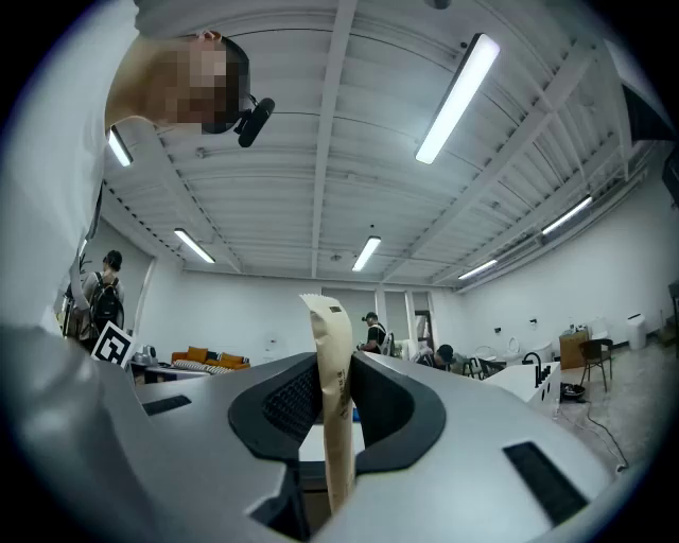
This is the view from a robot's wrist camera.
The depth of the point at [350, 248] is three hundred nineteen centimetres.
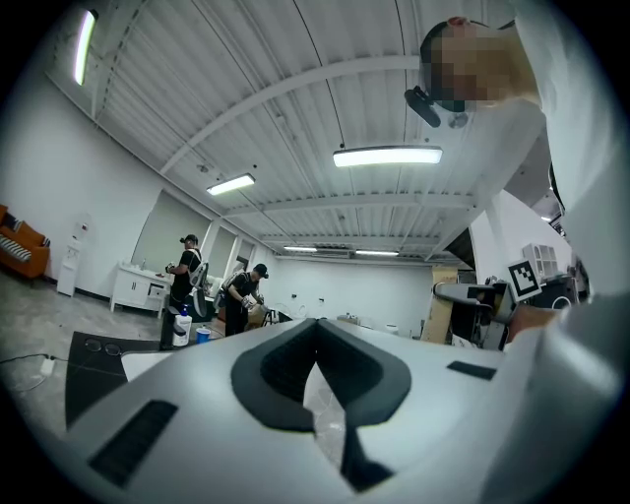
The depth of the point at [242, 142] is one hundred seventy-one centimetres.
